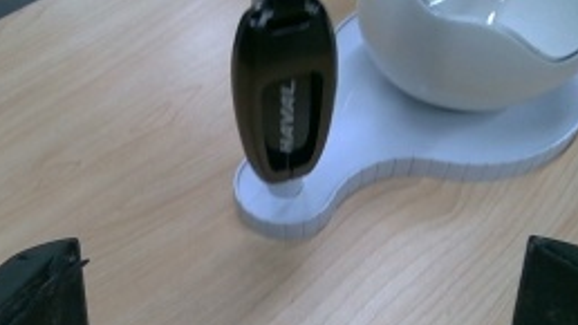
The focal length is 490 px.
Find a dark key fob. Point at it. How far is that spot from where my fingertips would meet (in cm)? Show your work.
Where the fingertips would meet: pixel (290, 258), depth ≈ 11.2 cm
Dark key fob: pixel (283, 45), depth ≈ 17.5 cm
Forward = object depth - fingertip depth = 17.5 - 11.2 = 6.3 cm
Right of the fingertips ≈ 0.3 cm
Down from the fingertips ≈ -7.3 cm
Total distance = sqrt(forward^2 + right^2 + down^2) = sqrt(6.3^2 + 0.3^2 + (-7.3)^2) = 9.6 cm
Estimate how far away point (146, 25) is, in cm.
38.3
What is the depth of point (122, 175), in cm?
29.9
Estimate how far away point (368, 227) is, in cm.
26.7
